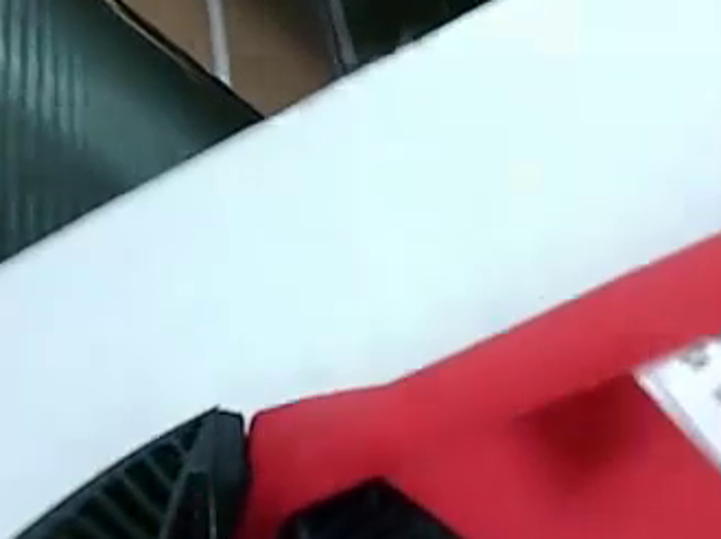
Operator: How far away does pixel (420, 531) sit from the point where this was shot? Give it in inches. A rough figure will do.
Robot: The depth is 4 inches.
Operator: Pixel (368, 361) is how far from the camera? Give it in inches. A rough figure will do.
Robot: Somewhere near 12 inches.
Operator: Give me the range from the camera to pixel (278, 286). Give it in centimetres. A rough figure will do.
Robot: Around 33 centimetres.
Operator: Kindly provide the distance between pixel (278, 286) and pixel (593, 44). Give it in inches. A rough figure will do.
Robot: I'd say 5 inches.
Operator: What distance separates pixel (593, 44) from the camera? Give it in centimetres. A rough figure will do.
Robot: 32 centimetres from the camera.
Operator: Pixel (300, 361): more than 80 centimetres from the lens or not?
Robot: No
